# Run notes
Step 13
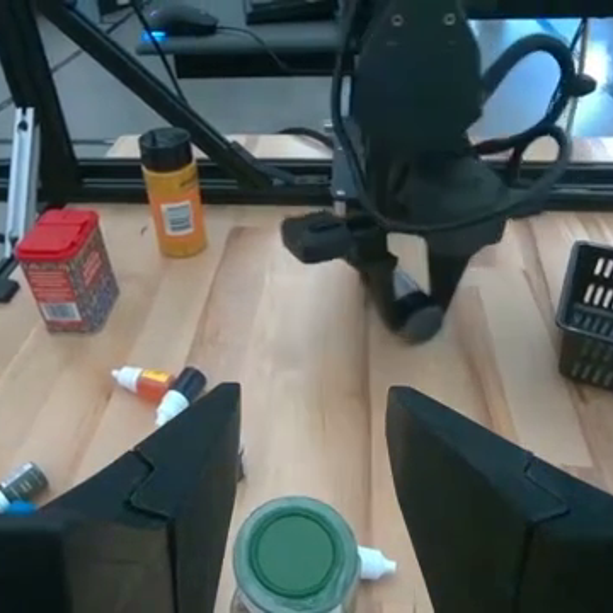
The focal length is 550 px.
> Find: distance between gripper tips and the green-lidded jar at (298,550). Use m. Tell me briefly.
About 0.109 m straight-line.
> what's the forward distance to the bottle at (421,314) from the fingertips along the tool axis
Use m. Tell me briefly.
About 0.286 m along the axis.
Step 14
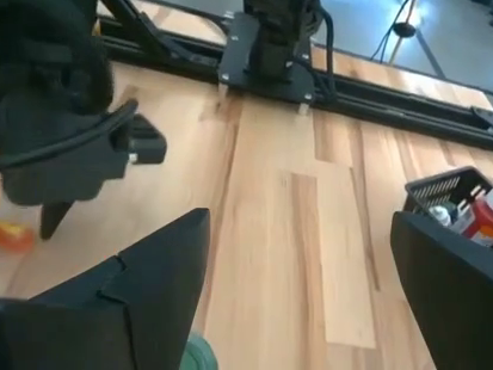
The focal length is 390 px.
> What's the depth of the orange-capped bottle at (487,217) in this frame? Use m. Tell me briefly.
0.320 m or so.
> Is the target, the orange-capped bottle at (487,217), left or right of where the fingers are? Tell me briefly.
Confirmed: right.
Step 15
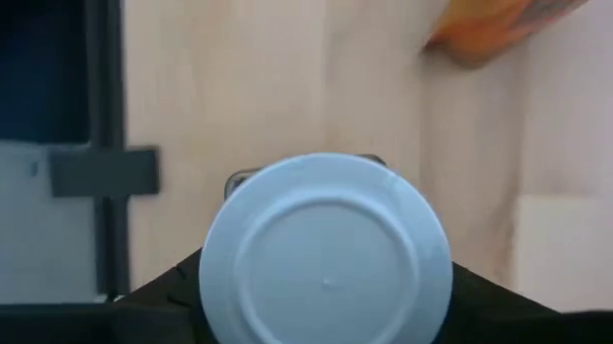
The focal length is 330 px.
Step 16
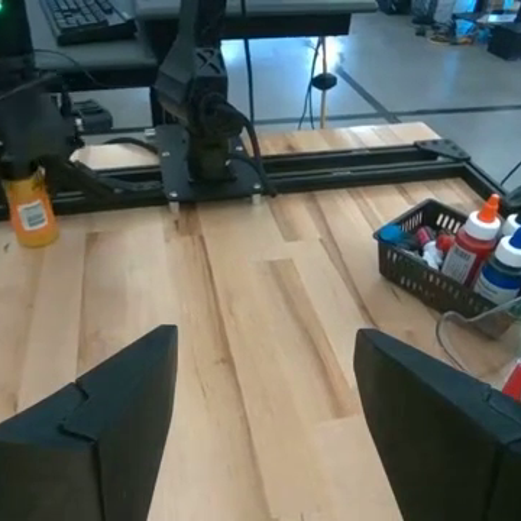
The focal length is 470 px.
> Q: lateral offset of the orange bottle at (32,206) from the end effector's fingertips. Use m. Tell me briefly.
Just about 0.218 m to the left.
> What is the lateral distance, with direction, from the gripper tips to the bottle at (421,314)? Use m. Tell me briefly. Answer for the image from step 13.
Probably 0.098 m to the right.
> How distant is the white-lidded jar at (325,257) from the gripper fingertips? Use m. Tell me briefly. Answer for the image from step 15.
Looks like 0.050 m.
